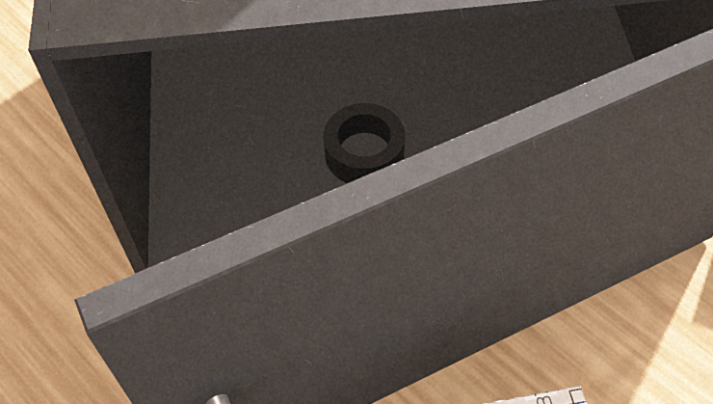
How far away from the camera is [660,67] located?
334mm

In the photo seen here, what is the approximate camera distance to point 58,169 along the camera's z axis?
21.63 inches

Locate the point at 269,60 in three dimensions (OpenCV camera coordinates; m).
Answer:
(-0.058, -0.095, 0.587)

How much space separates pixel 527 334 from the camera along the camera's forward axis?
48.3cm

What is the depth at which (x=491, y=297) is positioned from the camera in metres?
0.42

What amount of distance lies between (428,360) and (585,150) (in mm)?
154

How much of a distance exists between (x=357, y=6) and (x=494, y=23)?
0.877ft

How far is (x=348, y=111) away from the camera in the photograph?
0.54 meters

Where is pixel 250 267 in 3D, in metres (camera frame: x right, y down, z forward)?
(-0.035, 0.022, 0.294)

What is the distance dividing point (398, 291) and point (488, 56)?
0.876 feet

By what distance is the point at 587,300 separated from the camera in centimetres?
49.4

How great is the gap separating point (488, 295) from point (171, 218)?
8.01 inches

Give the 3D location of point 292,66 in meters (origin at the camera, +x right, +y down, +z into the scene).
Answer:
(-0.043, -0.090, 0.583)

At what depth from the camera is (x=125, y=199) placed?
46.1 cm

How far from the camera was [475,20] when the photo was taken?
60.3 cm

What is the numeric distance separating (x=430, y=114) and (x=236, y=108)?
12.4 centimetres

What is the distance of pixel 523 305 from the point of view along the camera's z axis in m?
0.45
